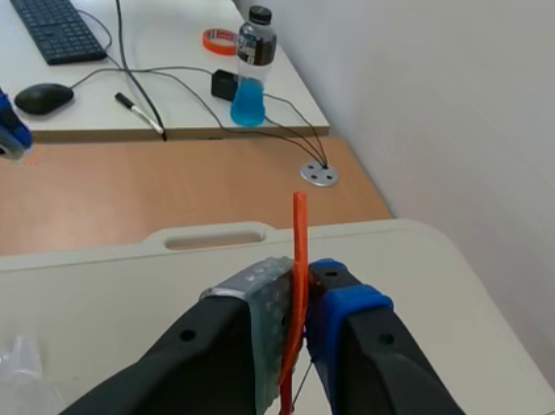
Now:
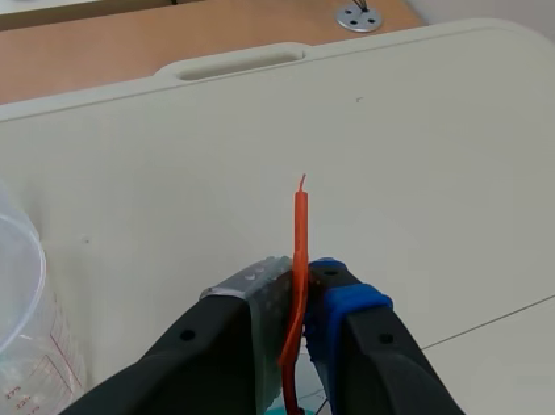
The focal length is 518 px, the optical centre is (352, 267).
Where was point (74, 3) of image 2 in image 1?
[79, 129]
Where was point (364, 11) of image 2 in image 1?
[325, 168]
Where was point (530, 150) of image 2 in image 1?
[424, 335]
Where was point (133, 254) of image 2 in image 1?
hidden
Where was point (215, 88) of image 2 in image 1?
[193, 259]
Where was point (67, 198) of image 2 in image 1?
[66, 340]
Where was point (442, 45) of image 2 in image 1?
[372, 240]
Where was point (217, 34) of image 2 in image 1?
[197, 173]
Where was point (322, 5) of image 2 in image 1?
[290, 159]
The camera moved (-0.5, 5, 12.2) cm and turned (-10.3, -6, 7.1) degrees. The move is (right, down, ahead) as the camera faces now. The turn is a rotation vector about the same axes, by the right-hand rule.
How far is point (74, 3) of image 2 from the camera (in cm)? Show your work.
Same point in image 1: (79, 129)
Lens distortion: too large to triangulate
Depth ≈ 74.8 cm
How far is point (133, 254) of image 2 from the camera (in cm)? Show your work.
Same point in image 1: hidden, so can't triangulate
Depth ≈ 29.9 cm
